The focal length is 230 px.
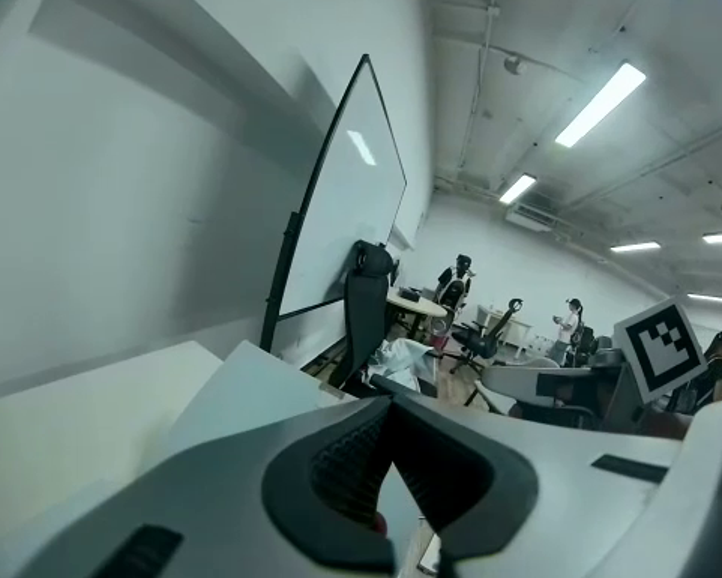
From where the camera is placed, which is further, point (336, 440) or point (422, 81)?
point (422, 81)

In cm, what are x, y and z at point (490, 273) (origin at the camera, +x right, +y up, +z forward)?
(287.7, 33.8, 458.7)

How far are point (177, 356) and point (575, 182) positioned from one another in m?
4.94

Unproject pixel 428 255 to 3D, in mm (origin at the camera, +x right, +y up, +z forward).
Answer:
(1509, 748, 4911)

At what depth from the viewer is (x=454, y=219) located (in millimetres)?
4754

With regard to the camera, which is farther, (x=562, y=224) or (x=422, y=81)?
(x=562, y=224)

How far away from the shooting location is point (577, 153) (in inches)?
80.99

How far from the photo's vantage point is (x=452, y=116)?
2410mm

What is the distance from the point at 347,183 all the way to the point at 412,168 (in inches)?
77.92

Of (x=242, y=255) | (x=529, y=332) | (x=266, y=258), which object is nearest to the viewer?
(x=242, y=255)

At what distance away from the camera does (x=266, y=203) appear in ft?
2.84

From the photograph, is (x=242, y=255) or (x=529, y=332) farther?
(x=529, y=332)

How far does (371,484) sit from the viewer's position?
0.08 metres

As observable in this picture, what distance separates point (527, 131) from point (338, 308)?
332.9 cm

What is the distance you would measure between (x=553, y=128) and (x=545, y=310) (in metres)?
3.97

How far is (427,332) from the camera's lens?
313.5 cm

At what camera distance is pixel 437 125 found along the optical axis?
272.6 cm

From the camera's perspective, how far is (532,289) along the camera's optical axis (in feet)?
14.26

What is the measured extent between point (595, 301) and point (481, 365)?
13.778 feet

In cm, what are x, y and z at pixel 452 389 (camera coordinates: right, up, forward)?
(100.7, -113.8, 229.3)

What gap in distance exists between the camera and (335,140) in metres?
0.62

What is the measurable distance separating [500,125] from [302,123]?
10.168 feet

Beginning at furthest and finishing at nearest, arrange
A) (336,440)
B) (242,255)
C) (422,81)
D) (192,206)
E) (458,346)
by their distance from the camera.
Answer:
(458,346), (422,81), (242,255), (192,206), (336,440)
